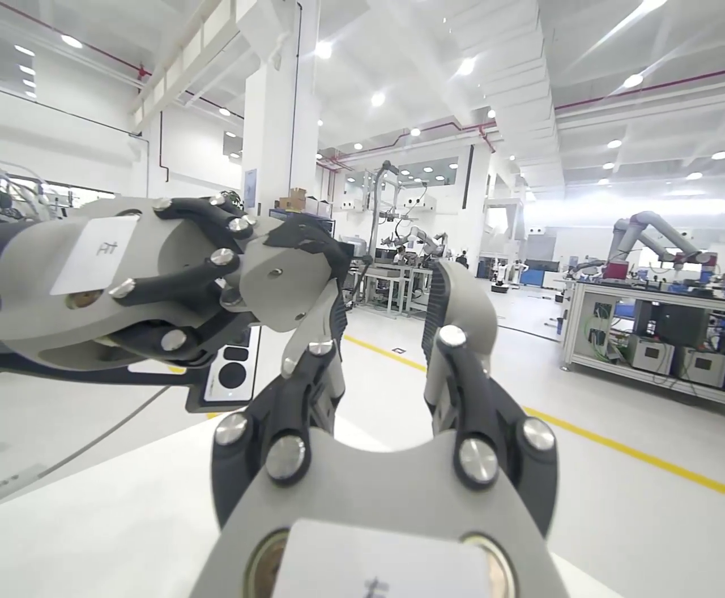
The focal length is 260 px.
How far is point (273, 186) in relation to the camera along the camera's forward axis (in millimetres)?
4429

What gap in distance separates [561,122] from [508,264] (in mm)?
3069

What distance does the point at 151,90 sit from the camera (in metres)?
5.313

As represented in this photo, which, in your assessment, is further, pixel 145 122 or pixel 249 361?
pixel 145 122

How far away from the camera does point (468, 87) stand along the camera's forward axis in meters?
4.460

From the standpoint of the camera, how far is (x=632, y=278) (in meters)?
2.549

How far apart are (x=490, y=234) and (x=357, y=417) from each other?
5994 mm

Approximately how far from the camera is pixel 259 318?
0.109 metres

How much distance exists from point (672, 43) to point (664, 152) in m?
2.116

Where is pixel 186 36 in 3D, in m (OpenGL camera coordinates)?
(-3.470, 4.262, -4.409)

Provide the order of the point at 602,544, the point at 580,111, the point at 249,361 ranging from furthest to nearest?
the point at 580,111
the point at 602,544
the point at 249,361

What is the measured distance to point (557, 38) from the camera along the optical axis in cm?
376.0

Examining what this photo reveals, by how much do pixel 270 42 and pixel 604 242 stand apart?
7.247 m

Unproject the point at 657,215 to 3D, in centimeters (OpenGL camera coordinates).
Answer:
(262.6, 61.9, -242.5)

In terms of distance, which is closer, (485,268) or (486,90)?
(486,90)

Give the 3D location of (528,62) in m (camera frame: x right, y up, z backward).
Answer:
(2.088, 3.144, -3.655)

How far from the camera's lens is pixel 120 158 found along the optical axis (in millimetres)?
5389

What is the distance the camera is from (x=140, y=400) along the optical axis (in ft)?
5.043

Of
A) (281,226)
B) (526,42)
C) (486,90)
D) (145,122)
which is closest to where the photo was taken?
(281,226)

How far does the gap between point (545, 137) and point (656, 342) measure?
4.260 meters

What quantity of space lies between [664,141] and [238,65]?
8132mm

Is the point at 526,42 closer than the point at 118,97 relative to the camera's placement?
Yes

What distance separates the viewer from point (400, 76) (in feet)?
15.503
